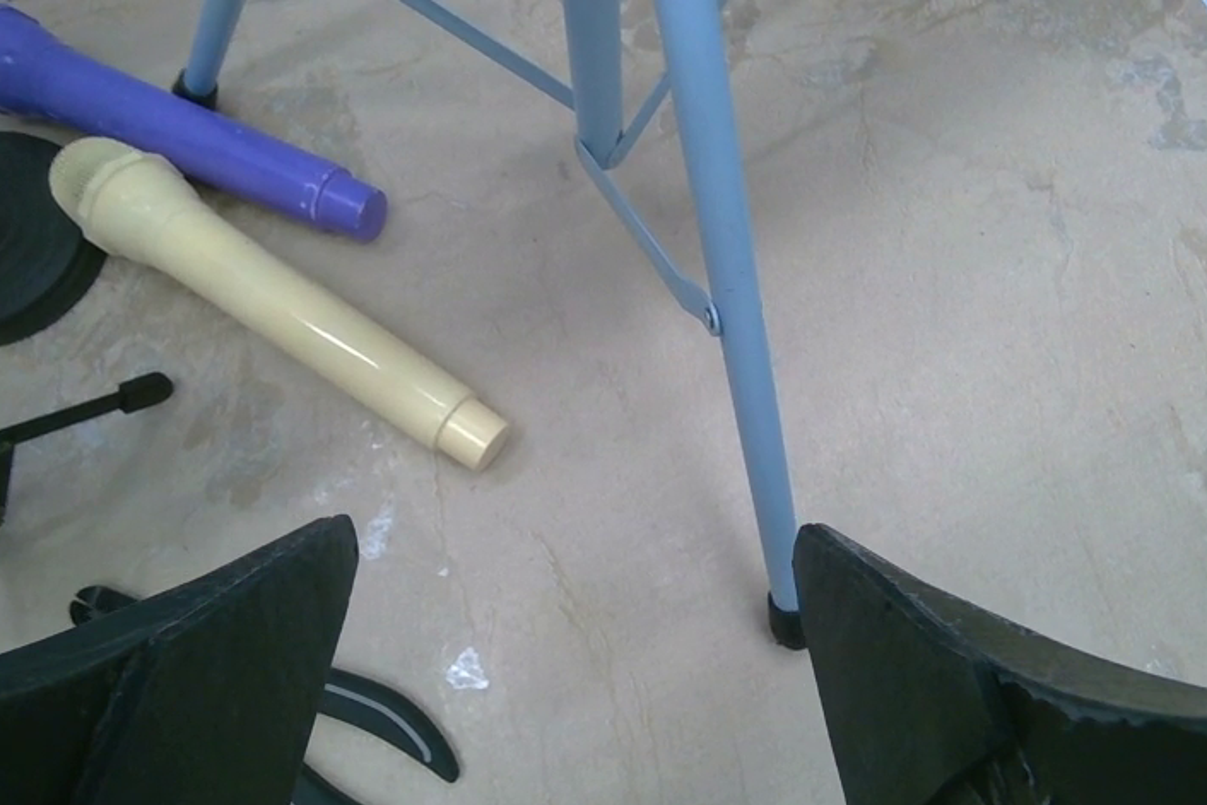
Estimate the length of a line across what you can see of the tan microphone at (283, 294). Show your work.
Physical size ≈ 23.1 cm
Opposite edges: (57, 157), (507, 431)
Size in the image = sqrt((507 - 57)^2 + (431 - 157)^2) = 527 px
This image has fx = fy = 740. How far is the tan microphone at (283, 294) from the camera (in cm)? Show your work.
Distance = focal length * physical size / size in the image = 740 * 23.1 / 527 = 32.4 cm
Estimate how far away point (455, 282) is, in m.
0.347
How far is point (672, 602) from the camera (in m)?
0.307
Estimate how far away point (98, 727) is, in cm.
7.3
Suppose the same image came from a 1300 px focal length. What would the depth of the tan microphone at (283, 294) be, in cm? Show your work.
Distance = focal length * physical size / size in the image = 1300 * 23.1 / 527 = 57.0 cm
